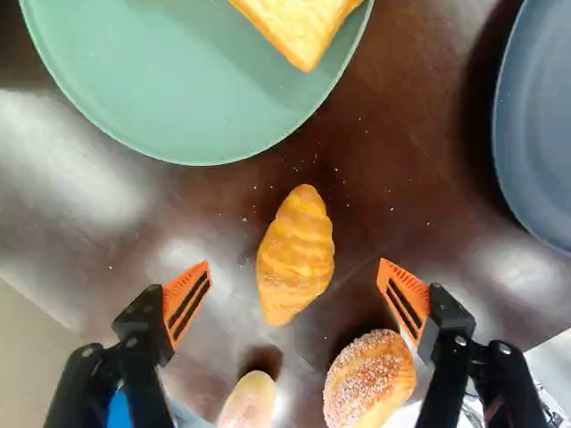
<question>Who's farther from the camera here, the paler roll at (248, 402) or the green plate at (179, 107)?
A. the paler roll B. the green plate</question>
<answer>A.</answer>
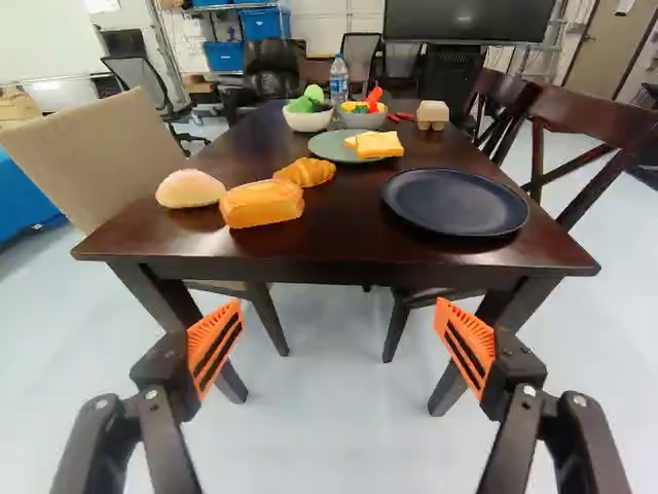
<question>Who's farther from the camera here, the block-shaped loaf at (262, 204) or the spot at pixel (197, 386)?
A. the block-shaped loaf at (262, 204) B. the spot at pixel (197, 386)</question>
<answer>A.</answer>
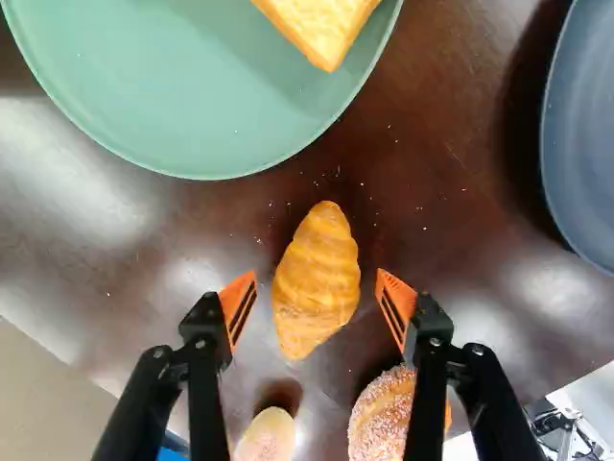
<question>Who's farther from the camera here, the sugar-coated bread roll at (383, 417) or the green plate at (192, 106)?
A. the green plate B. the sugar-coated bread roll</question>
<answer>B.</answer>
